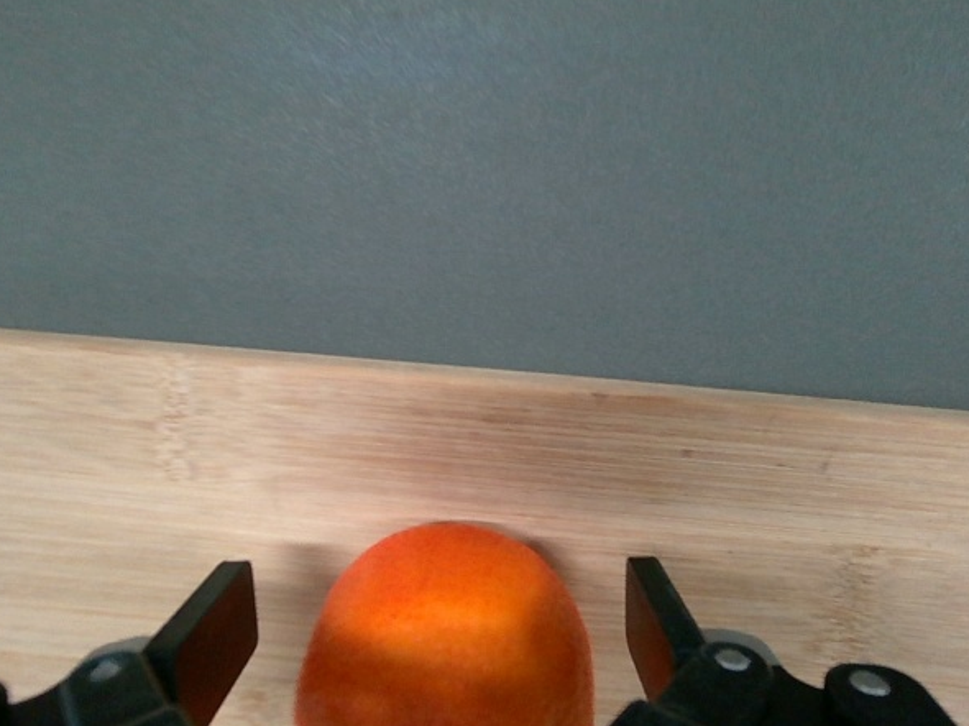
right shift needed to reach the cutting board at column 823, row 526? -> Yep.
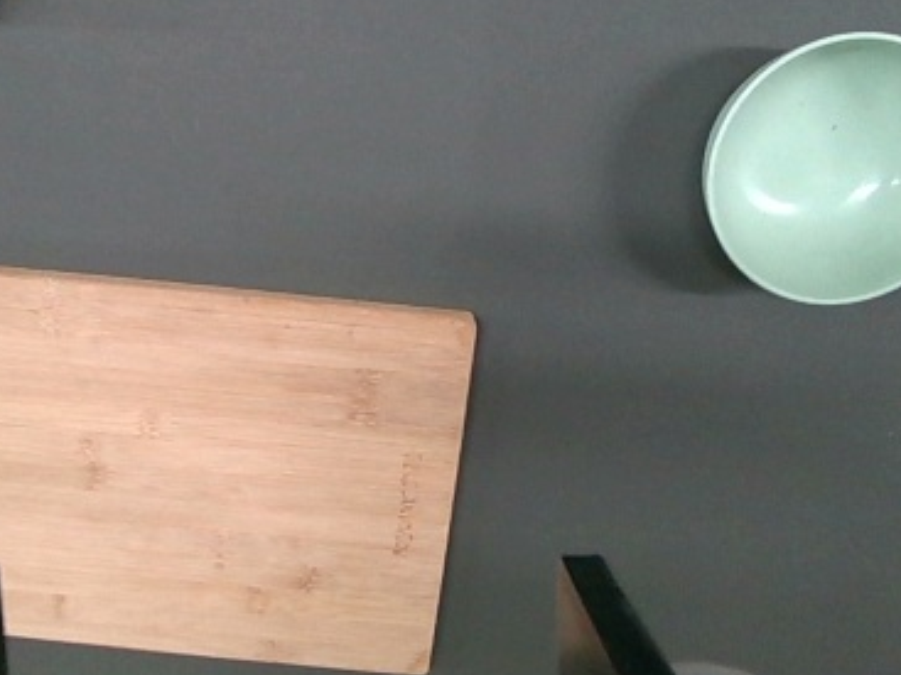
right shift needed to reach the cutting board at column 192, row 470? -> Nope.
